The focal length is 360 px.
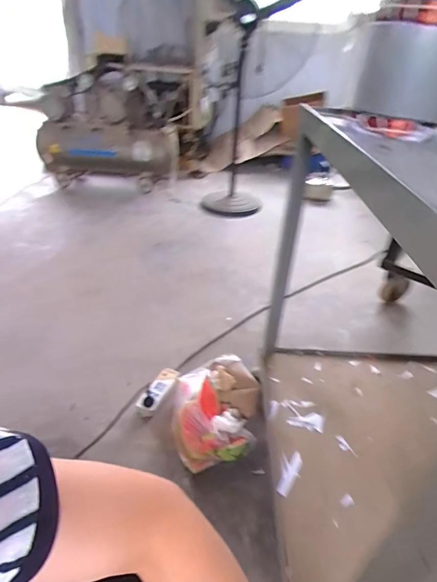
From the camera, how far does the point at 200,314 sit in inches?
58.47

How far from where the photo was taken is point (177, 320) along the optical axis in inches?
56.65

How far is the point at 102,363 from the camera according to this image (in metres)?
1.27

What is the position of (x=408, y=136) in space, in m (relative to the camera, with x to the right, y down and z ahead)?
(0.283, -0.230, 0.532)

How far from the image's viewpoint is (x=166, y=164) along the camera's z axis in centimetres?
274.0

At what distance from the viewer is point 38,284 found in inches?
62.30

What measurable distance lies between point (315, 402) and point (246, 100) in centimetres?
230.3

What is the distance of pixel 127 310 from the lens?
1488 mm

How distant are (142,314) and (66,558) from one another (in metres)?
1.26

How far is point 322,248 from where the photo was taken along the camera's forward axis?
6.488ft

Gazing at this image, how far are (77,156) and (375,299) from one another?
2.26 m

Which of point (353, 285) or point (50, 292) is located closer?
point (50, 292)

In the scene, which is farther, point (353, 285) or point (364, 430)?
point (353, 285)

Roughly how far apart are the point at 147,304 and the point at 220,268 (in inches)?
20.29

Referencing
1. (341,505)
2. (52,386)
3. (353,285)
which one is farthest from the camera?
(353,285)

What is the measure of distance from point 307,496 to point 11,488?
0.69 meters

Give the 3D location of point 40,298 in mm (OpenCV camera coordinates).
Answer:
(-764, 34, 1531)

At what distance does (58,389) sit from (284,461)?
82.6cm

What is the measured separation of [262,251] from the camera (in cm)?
201.9

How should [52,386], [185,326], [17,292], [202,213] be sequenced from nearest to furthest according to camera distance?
[52,386], [185,326], [17,292], [202,213]

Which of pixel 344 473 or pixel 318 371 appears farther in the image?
pixel 318 371

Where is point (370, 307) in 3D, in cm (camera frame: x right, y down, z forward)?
(68.0, 7.2, 159.9)

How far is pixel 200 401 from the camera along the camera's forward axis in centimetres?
100.2
